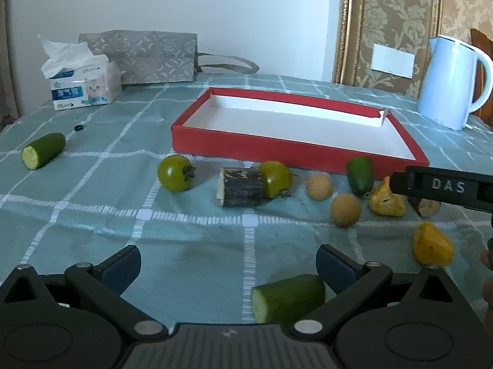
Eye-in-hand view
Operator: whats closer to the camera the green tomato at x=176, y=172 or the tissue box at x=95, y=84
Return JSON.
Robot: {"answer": "green tomato"}
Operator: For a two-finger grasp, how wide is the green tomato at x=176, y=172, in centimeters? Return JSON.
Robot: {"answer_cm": 3.5}
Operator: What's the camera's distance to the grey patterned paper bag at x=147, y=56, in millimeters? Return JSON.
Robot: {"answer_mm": 551}
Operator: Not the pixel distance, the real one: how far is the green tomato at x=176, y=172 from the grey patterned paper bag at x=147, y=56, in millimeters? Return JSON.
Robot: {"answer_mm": 437}
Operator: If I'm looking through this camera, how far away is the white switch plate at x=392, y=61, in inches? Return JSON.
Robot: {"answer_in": 28.4}
